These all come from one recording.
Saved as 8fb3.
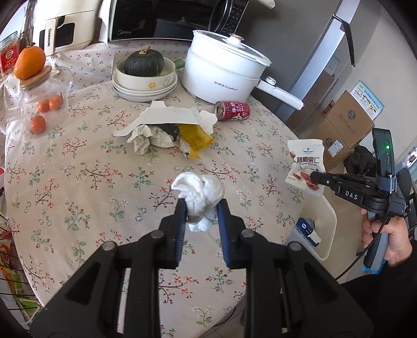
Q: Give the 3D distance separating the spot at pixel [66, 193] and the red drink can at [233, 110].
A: The distance from the spot at pixel [66, 193] to the red drink can at [233, 110] is 38.4 centimetres.
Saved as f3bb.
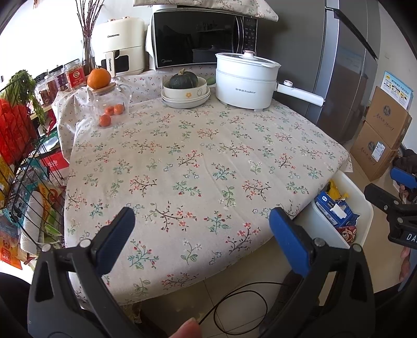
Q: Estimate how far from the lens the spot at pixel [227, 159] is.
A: The camera is separated from the spot at pixel [227, 159] by 33.8 centimetres.
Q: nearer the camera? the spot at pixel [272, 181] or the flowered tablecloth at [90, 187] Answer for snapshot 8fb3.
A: Of the spot at pixel [272, 181] and the flowered tablecloth at [90, 187], the lower depth value goes to the flowered tablecloth at [90, 187].
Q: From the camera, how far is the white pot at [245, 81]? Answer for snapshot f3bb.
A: The white pot at [245, 81] has a depth from the camera of 43.0 centimetres.
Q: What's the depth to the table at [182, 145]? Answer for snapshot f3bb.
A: The estimated depth of the table at [182, 145] from the camera is 37.2 centimetres.
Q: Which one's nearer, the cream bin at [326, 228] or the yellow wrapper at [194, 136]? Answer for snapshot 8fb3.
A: When the cream bin at [326, 228] and the yellow wrapper at [194, 136] are compared by distance to the camera, the closer is the yellow wrapper.
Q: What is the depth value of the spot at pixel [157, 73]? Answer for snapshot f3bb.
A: The z-distance from the camera to the spot at pixel [157, 73] is 56.2 centimetres.
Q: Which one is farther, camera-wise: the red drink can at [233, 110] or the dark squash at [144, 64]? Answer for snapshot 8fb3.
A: Seen from the camera, of the red drink can at [233, 110] and the dark squash at [144, 64] the further one is the red drink can.
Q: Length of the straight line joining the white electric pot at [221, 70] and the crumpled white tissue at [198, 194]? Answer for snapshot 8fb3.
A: Measured in 3D, the distance from the white electric pot at [221, 70] to the crumpled white tissue at [198, 194] is 32.4 centimetres.
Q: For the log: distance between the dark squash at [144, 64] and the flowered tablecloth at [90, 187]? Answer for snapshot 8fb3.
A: In the real scene, the dark squash at [144, 64] and the flowered tablecloth at [90, 187] are separated by 27.2 centimetres, point to point.
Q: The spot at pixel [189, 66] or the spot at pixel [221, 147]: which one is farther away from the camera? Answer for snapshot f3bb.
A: From the camera's viewpoint, the farther of the spot at pixel [189, 66] and the spot at pixel [221, 147] is the spot at pixel [189, 66].
